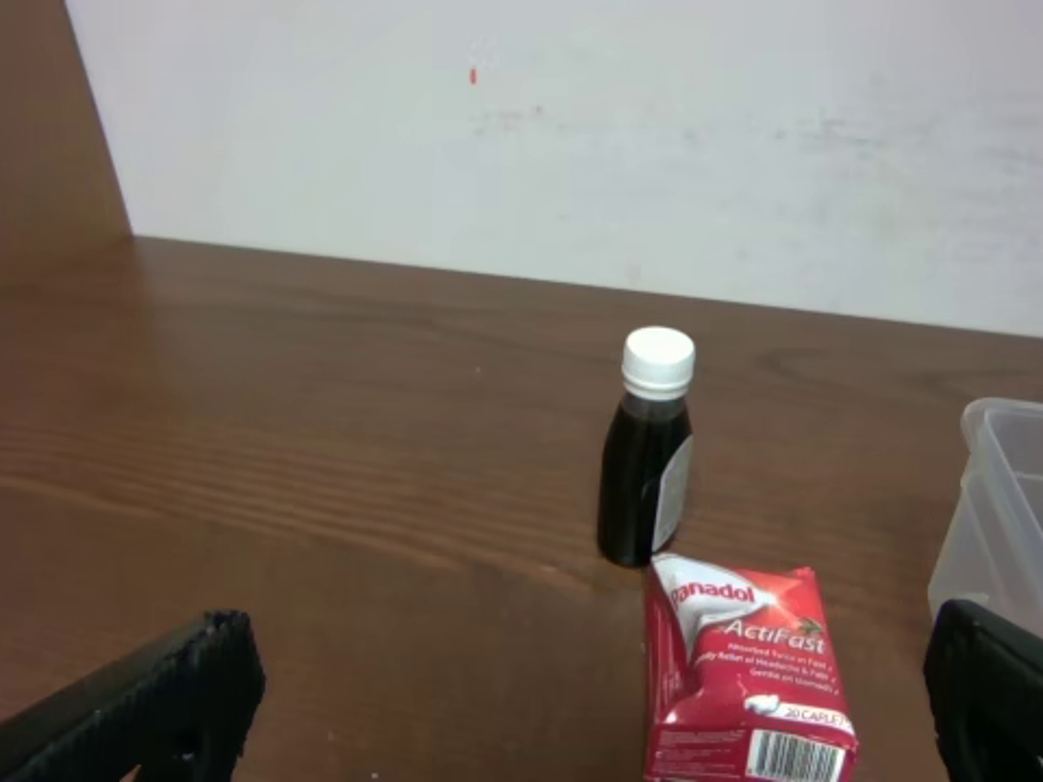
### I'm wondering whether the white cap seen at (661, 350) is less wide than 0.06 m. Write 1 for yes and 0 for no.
1

